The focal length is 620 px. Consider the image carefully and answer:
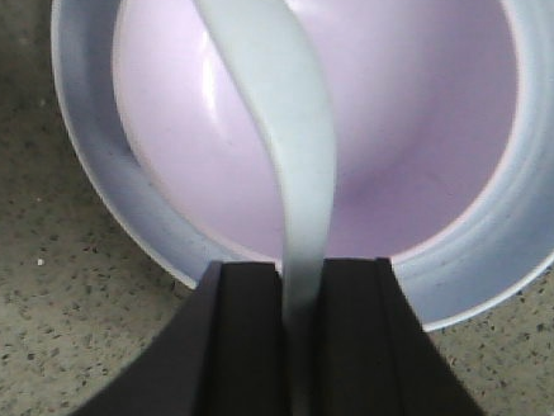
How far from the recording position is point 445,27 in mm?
230

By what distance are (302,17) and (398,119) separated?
0.191ft

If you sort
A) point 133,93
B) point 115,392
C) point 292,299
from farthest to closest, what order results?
point 133,93, point 292,299, point 115,392

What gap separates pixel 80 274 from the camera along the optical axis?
251mm

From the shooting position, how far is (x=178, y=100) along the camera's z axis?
0.227 m

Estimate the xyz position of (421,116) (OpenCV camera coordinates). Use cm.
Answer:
(5.7, -3.6, 24.3)

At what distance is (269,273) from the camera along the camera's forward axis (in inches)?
4.25

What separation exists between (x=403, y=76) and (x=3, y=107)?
15.9 cm

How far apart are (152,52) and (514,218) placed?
0.510ft

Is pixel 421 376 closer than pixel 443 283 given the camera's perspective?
Yes

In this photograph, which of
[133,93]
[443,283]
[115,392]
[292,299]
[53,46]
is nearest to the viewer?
[115,392]

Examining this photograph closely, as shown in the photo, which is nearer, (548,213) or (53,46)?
(53,46)

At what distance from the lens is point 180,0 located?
0.219m

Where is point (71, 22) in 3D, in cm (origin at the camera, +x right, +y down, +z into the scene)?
(-7.5, -6.8, 22.7)

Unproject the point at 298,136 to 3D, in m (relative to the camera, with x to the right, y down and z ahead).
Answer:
(0.004, -0.012, 0.104)

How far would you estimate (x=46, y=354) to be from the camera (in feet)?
0.812

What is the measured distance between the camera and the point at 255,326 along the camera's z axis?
9.6 cm

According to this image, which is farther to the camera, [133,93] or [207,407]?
[133,93]

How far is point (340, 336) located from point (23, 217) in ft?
0.629

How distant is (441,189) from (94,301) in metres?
0.139

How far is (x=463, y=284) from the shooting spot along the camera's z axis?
243mm

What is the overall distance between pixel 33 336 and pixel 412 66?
0.179 meters

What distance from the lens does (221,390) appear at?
8.4 centimetres
